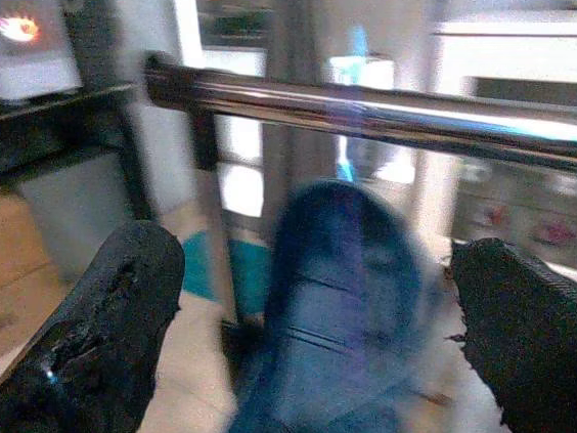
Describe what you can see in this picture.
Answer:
A shiny metal bar runs across a blurry indoor room, with a dark blue object below it. Two dark gripper fingers reach in from the lower left and lower right. Behind them are a pale floor with a teal patch and bright areas that look like windows.
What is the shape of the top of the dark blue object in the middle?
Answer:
Rounded, like an arch
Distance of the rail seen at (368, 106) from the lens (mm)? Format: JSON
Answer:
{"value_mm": 184}
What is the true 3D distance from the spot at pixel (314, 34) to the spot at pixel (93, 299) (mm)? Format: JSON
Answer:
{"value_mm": 1102}
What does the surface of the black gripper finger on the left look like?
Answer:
It looks wrinkled and uneven, with a few shiny spots.
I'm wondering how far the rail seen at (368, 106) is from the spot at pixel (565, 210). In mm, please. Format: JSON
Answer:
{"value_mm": 765}
